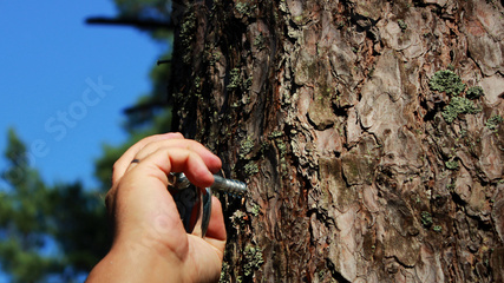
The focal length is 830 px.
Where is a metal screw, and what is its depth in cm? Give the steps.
Position in the image: (215, 186)
Endpoints: (171, 179), (247, 188)
Apparent size = √((247 - 171)² + (188 - 179)²) = 77 px
Actual size ≈ 5.5 cm
Depth = focal length · actual size / apparent size = 830 · 5.5 / 77 = 59.3 cm
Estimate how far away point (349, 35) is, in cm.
61.6
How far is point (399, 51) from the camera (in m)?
0.606
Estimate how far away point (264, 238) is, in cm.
61.0
